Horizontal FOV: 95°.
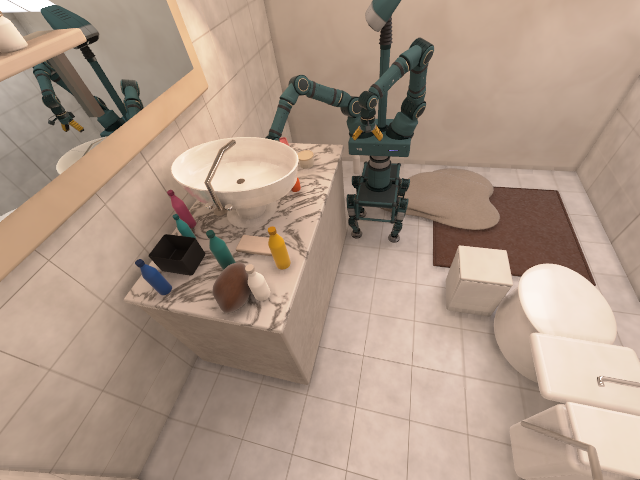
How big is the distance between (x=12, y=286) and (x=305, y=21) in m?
2.55

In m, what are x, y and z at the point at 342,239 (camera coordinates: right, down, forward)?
(0.185, -0.004, 2.425)

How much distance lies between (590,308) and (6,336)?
245.8 centimetres

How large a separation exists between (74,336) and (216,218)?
794 mm

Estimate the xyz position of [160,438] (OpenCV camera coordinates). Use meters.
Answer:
(-0.932, 1.160, 1.719)

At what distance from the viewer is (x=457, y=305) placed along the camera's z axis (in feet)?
6.41

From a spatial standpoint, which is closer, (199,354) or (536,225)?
(199,354)

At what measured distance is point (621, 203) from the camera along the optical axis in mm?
2172

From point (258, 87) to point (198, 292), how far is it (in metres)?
1.84

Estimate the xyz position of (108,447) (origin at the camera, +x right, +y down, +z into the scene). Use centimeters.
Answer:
(-100.8, 98.9, 140.3)

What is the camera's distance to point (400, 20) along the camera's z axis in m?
2.23

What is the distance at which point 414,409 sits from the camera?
167.2 centimetres

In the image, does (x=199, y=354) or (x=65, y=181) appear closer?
(x=65, y=181)

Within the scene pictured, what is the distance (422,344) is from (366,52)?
231.7cm

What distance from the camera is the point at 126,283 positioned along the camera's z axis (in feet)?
4.59

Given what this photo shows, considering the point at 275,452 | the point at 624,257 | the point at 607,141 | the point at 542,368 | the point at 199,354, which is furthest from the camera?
the point at 607,141

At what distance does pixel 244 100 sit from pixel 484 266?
6.660 feet

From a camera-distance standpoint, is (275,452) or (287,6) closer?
(275,452)

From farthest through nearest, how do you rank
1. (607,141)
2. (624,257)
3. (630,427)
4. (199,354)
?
(607,141) > (624,257) > (199,354) > (630,427)

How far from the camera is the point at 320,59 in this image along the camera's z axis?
2.57 m

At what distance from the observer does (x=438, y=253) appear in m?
2.33

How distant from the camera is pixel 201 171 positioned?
159.0 centimetres

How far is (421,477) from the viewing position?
4.848 ft
